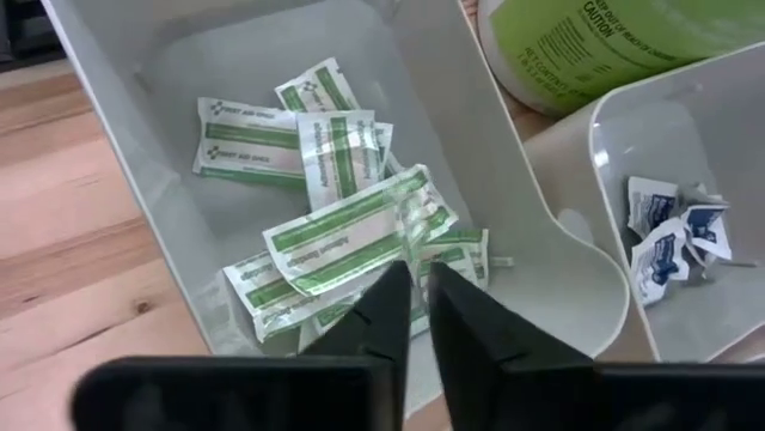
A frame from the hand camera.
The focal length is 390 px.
If the robot must leave behind whichever item appears nearer the bottom of the photo, which of the narrow pale green-white strip packet seen at (341, 241) or the green strip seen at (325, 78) does it take?
[a] the green strip
[b] the narrow pale green-white strip packet

a

Treated as a south-up map, would the green strip lie to the north of the narrow pale green-white strip packet seen at (341, 241)?
[a] no
[b] yes

a

